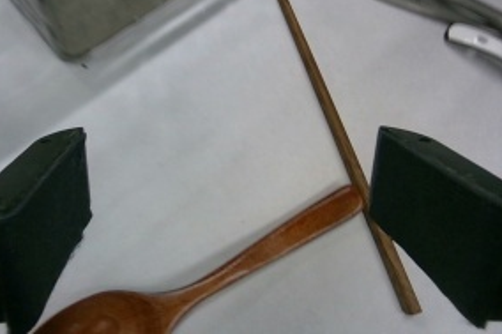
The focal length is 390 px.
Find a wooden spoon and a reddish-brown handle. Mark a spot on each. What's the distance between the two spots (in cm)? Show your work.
Wooden spoon: pixel (112, 311), depth: about 15.7 cm
Reddish-brown handle: pixel (342, 205), depth: about 19.8 cm
Offset in the image plane: about 11.5 cm
Depth offset = 19.8 - 15.7 = 4.1 cm
Distance = sqrt(offset in the image plane^2 + depth offset^2) = sqrt(11.5^2 + 4.1^2) = 12.2 cm
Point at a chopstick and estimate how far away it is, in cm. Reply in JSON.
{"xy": [398, 271], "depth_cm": 19.4}
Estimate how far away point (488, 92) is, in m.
0.246
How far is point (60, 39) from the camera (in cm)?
18.6
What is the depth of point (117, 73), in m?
0.209
